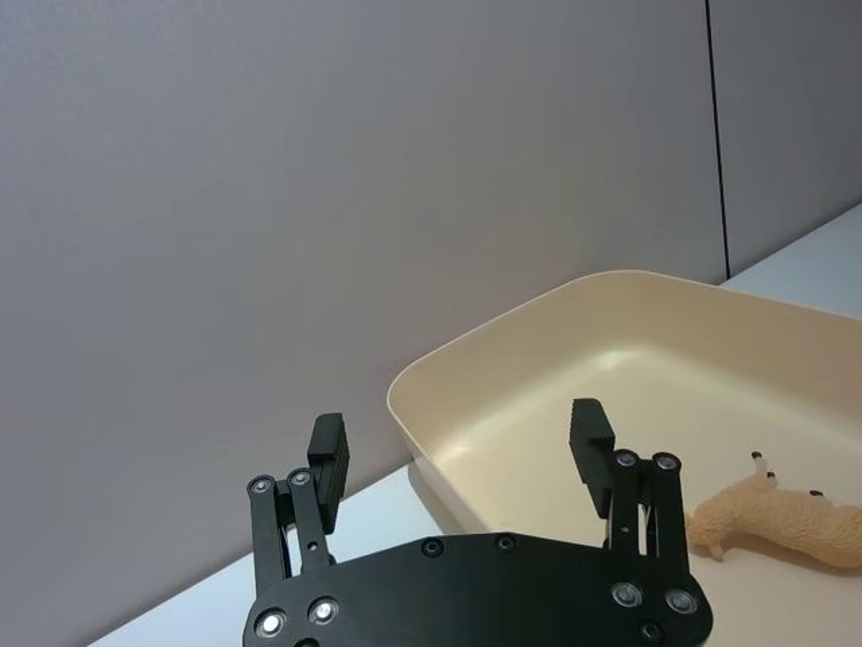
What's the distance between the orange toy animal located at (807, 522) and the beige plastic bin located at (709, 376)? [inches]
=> 6.0
